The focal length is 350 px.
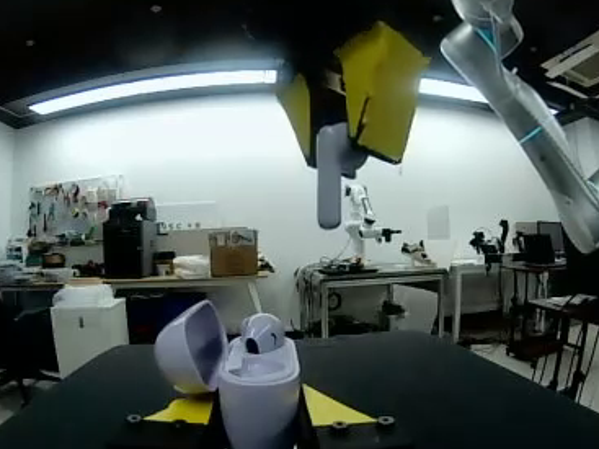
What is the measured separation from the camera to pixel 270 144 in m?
3.20

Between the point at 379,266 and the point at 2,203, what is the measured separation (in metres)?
3.81

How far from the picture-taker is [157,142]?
3.08 metres

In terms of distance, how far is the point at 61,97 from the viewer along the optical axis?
2.52 m

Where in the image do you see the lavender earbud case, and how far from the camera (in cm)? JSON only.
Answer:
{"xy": [261, 405], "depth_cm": 7.8}

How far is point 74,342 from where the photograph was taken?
1.76 meters

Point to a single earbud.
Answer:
(327, 183)

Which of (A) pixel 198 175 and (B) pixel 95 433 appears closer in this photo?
(B) pixel 95 433

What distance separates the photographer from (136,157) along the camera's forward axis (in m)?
3.04

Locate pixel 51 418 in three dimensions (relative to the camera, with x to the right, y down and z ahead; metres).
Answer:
(-0.297, 0.230, 0.285)

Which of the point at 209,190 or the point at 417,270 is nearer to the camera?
the point at 417,270

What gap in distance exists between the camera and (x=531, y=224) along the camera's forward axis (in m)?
3.38

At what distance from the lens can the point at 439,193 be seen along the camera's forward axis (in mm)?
3306

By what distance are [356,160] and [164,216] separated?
314.8cm

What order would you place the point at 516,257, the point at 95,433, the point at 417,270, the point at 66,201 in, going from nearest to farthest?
the point at 95,433, the point at 417,270, the point at 516,257, the point at 66,201

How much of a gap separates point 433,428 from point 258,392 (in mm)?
324

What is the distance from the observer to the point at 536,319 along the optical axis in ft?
9.03

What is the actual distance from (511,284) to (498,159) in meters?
1.41

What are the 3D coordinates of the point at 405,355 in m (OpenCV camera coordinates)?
(0.191, 0.224, 0.555)
